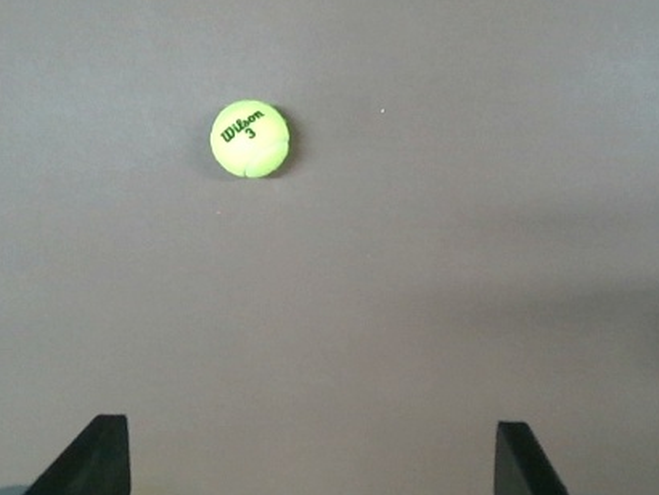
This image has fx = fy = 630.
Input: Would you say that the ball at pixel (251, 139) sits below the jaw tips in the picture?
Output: No.
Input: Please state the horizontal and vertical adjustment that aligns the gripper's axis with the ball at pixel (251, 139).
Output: Move 75 mm left and 99 mm up.
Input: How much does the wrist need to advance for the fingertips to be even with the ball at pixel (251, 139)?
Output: Looks like 373 mm.
